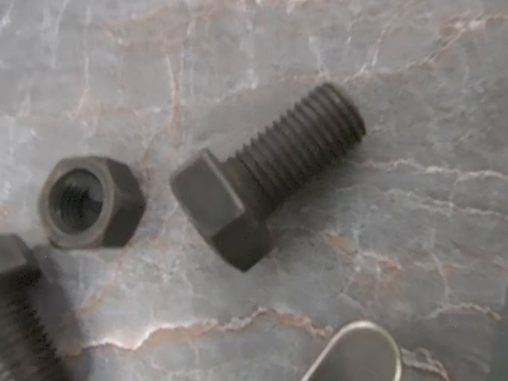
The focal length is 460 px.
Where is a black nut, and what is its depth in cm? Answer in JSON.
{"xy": [90, 198], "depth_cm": 11.4}
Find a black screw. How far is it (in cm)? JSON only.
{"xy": [229, 192], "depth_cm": 8.8}
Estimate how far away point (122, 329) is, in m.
0.113
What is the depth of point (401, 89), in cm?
10.9
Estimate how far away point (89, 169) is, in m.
0.108
